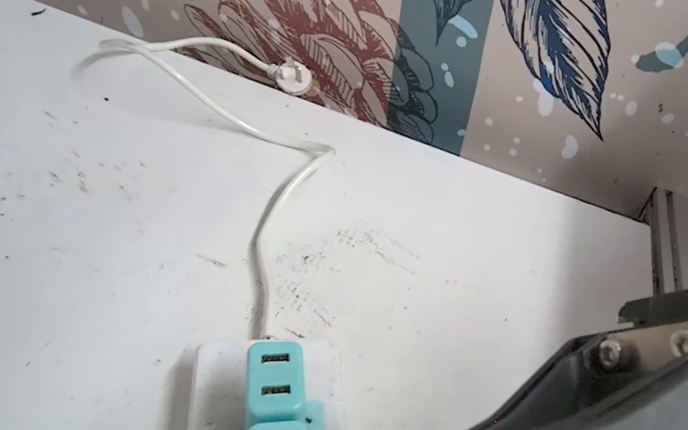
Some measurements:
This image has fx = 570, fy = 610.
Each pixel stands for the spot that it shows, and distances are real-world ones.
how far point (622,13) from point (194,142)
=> Straight line: 38.4 cm.
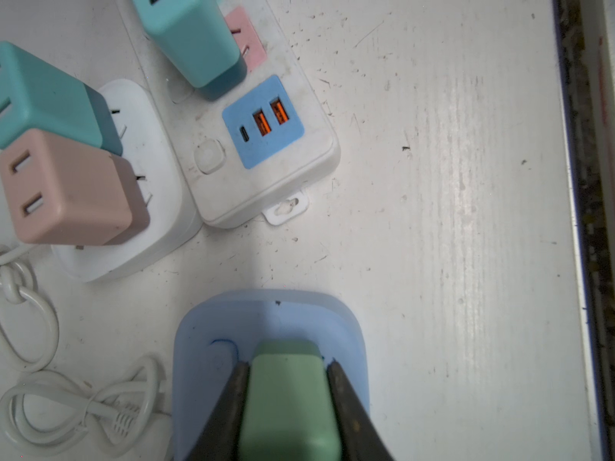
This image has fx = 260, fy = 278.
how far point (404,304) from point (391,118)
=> Straight line: 9.4 cm.
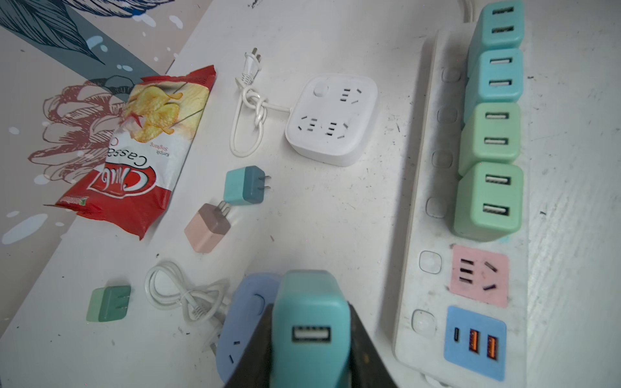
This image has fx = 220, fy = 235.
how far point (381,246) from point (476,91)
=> Straight line: 14.1 cm.
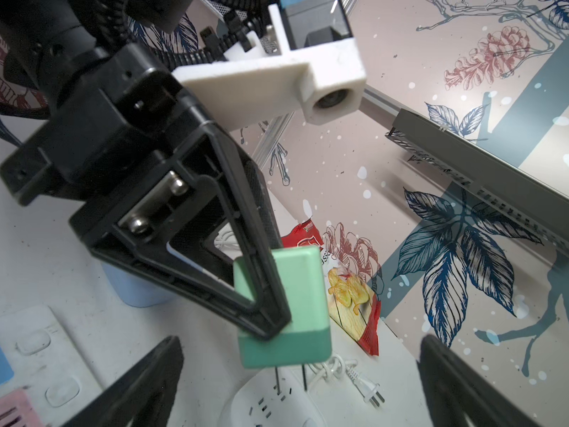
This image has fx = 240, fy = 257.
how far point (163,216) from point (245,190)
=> Straight line: 3.5 cm.
